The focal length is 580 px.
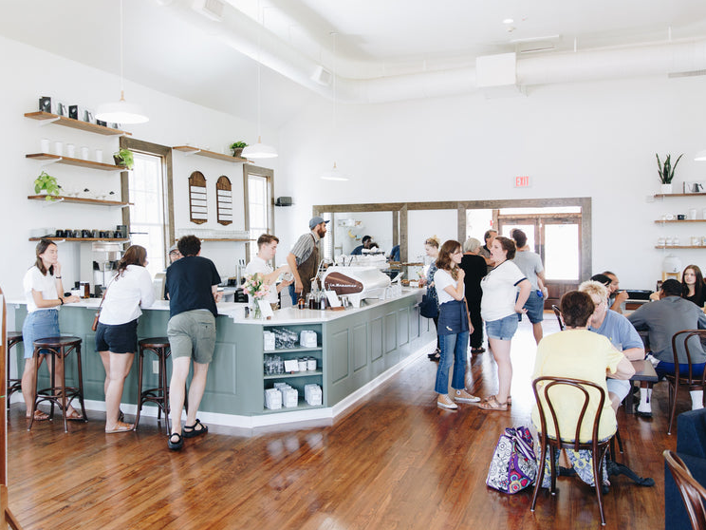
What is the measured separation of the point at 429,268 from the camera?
7085mm

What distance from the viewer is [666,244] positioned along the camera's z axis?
30.0 feet

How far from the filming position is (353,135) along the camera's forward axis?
1063 cm

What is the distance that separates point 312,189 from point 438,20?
4.29 metres

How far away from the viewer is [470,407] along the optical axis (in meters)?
5.44

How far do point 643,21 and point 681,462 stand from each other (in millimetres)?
7383

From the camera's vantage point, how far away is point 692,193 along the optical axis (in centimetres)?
882

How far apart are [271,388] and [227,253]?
15.9 ft

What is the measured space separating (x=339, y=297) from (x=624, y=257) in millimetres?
5928

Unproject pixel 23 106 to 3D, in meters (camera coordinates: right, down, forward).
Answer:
(-3.43, -1.64, 5.81)

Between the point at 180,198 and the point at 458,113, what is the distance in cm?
489

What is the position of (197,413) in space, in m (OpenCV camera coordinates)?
(-1.32, 1.26, 4.91)

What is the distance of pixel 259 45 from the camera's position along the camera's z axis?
6489 mm

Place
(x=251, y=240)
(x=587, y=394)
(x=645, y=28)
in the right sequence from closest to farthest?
(x=587, y=394) < (x=645, y=28) < (x=251, y=240)

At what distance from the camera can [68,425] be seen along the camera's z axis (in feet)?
16.1

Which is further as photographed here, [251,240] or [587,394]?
[251,240]

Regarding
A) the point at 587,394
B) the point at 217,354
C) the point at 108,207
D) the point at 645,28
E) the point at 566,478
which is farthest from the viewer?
the point at 645,28

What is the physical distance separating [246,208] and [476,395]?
18.0 ft

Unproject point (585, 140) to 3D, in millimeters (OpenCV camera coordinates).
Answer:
(3656, -1976, 9419)

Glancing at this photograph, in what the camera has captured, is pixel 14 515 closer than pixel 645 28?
Yes

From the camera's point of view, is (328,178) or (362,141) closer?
(328,178)

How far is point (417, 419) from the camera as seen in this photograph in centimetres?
512

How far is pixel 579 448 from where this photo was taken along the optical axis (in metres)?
3.37
